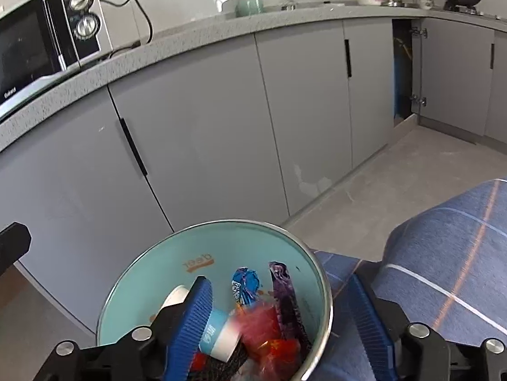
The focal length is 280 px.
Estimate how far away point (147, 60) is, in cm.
47.2
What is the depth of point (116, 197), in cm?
57.5
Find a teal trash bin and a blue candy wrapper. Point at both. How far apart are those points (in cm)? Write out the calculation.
Teal trash bin: at (155, 274), depth ≈ 29.7 cm
Blue candy wrapper: at (246, 283), depth ≈ 32.1 cm
Difference in the image plane ≈ 10.6 cm
Depth difference = 32.1 - 29.7 = 2.4 cm
Straight-line distance = sqrt(difference in the image plane^2 + depth difference^2) = sqrt(10.6^2 + 2.4^2) = 10.9 cm
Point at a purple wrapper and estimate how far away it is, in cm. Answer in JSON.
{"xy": [287, 297], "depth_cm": 29.2}
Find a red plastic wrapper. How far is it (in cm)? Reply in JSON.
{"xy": [258, 326], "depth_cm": 30.1}
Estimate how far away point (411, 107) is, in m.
1.61
